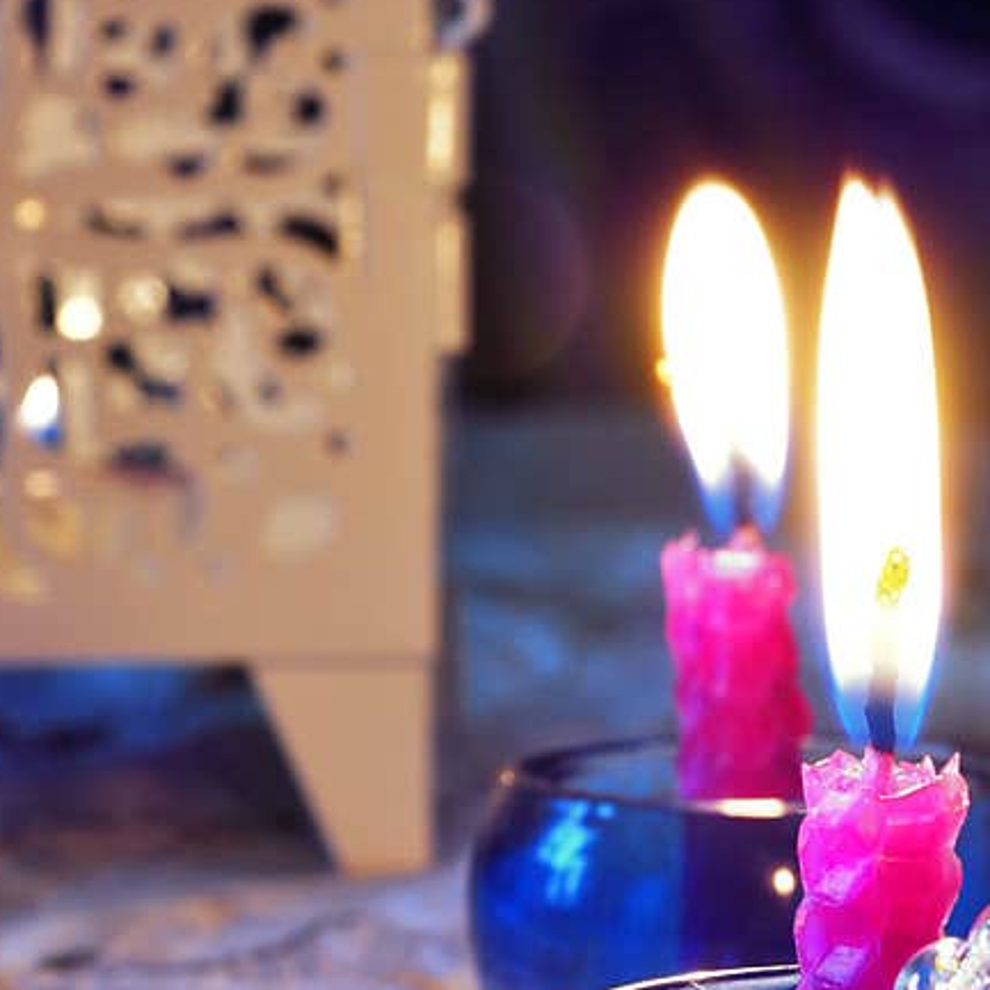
From where the picture was taken, the lit candle flame at (876, 474) is about 51.0 cm away.
The estimated width of the lit candle flame at (876, 474) is 1.5 cm.
From one end to the other, the lit candle flame at (876, 474) is roughly 6.9 cm.
